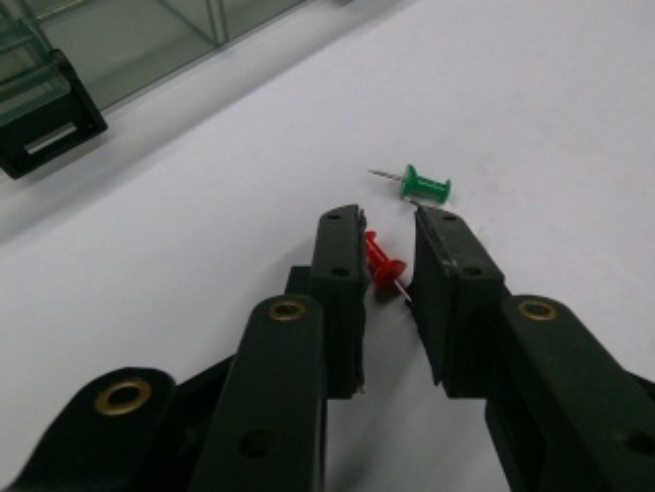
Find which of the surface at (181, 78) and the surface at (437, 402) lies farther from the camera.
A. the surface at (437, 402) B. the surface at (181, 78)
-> B
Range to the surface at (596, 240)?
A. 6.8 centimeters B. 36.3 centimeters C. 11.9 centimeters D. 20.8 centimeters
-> C
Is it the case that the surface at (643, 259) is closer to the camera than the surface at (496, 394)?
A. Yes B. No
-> B
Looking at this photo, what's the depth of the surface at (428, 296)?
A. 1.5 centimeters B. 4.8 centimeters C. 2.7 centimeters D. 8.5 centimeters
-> D
